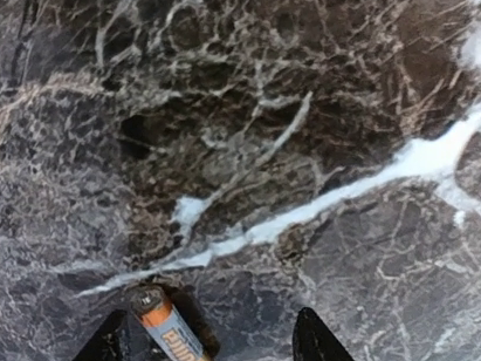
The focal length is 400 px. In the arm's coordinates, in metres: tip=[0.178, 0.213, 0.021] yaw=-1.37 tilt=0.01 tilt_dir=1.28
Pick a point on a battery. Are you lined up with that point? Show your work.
Battery: at (155, 310)
Where the gripper would land: (212, 299)
Gap right in the picture ≈ -0.015 m
Gap up in the picture ≈ 0.003 m
Picture right, in the arm's axes = (cos(yaw), sin(yaw)) = (cos(-1.37), sin(-1.37)) = (0.199, -0.980)
Picture up, in the arm's axes = (-sin(yaw), cos(yaw)) = (0.980, 0.199)
Move = gap right × picture right + gap up × picture up = -0.015 × (0.199, -0.980) + 0.003 × (0.980, 0.199) = (0.000, 0.015) m
New position = tip + move = (0.178, 0.213) + (0.000, 0.015) = (0.178, 0.228) m
Distance to move = √(0.000² + 0.015²) = 0.015 m
Lined up (within 0.02 m)? 0.015 < 0.02, so yes
